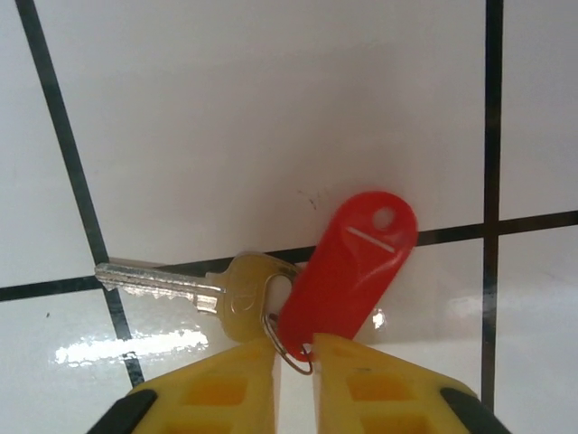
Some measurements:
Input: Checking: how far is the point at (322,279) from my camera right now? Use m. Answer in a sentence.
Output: Relative to the camera, the point at (322,279) sits at a depth of 0.088m.
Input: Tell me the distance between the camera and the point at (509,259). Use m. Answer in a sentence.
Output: The distance from the camera to the point at (509,259) is 0.093m.
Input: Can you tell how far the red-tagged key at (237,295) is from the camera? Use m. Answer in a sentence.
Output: Looking through the camera, the red-tagged key at (237,295) is about 0.093m away.
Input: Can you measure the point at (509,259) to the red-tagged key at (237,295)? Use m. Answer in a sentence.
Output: The direct distance between the point at (509,259) and the red-tagged key at (237,295) works out to 0.072m.
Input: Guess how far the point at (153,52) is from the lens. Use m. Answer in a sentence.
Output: Measured from the camera, the point at (153,52) is 0.078m away.
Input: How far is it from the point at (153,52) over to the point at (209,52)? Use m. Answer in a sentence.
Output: In the real scene, the point at (153,52) and the point at (209,52) are separated by 0.012m, point to point.
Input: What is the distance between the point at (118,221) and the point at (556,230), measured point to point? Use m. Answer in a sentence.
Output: A string stretched from the point at (118,221) to the point at (556,230) would measure 0.112m.
